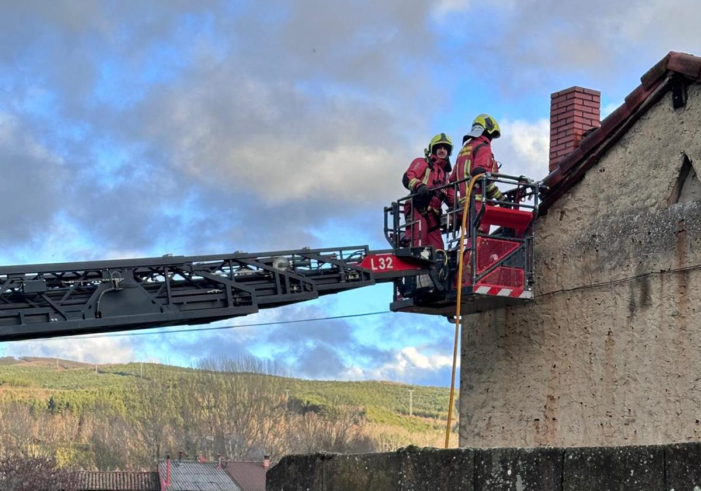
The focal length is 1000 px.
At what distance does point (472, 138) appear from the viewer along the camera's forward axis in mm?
12727

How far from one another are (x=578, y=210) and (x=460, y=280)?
157 cm

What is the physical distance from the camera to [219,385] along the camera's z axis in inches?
2729

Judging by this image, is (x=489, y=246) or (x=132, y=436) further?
(x=132, y=436)

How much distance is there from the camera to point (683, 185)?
10.0 meters

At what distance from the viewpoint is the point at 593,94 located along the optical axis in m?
12.9

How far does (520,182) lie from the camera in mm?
11828

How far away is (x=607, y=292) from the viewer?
1067 cm

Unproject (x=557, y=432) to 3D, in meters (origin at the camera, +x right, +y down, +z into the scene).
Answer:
(2.31, 2.08, 11.10)

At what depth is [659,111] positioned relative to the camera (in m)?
10.5

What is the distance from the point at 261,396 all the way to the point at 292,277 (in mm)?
56541

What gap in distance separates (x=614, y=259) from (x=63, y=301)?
234 inches

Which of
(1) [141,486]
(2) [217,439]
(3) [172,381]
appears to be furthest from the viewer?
(3) [172,381]

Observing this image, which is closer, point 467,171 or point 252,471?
point 467,171

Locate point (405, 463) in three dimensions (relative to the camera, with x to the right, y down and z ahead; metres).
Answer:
(0.35, 1.40, 6.39)

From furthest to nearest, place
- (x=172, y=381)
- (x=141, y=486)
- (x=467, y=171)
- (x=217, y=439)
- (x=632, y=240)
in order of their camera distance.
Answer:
1. (x=172, y=381)
2. (x=217, y=439)
3. (x=141, y=486)
4. (x=467, y=171)
5. (x=632, y=240)

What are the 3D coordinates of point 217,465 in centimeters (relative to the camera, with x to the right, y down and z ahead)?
(-711, 1173, 5303)

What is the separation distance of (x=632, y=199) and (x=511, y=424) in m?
3.10

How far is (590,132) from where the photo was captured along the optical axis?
1264 cm

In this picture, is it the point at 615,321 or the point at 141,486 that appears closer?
the point at 615,321

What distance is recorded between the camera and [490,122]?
42.2ft

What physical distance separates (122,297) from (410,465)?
5.57m

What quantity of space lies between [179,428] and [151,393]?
33.5 feet
